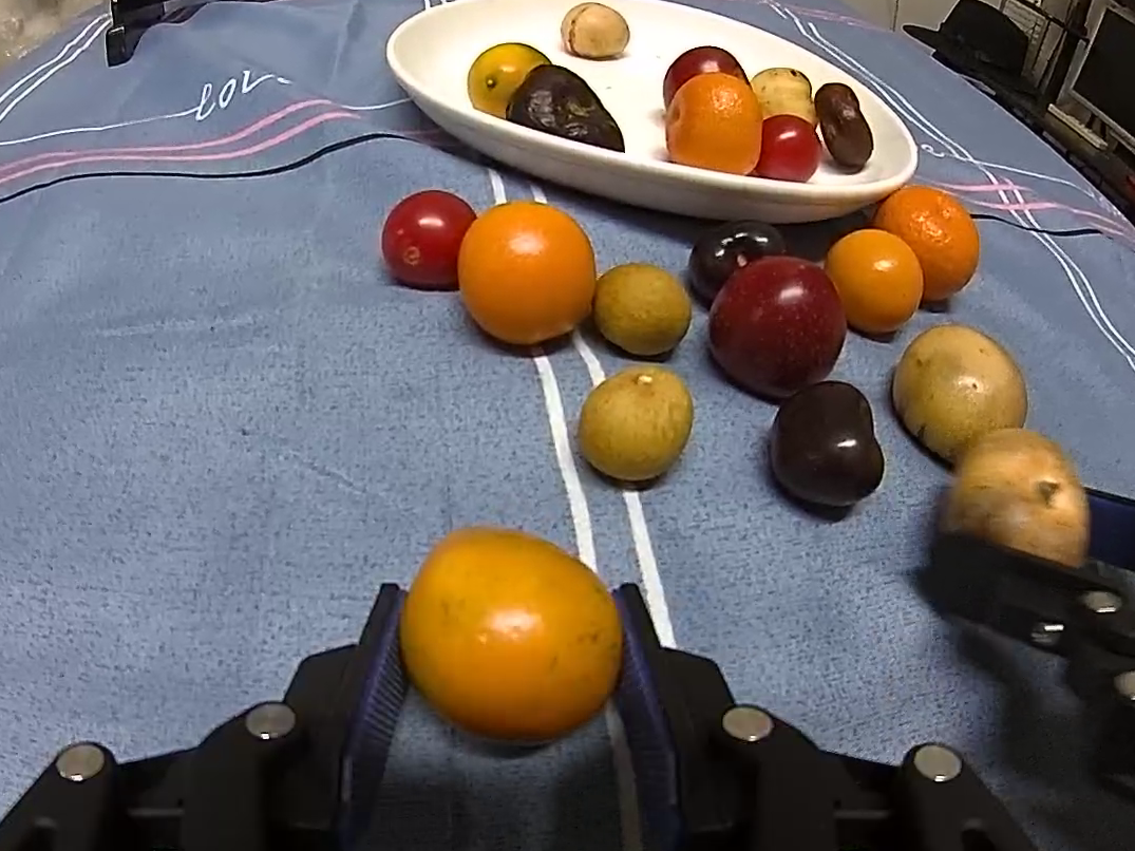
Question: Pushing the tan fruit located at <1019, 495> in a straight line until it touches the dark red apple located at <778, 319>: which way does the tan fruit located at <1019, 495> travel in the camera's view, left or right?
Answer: left

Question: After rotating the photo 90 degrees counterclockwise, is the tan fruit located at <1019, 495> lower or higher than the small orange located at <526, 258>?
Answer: higher

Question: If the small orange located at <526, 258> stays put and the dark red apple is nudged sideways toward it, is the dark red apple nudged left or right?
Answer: left

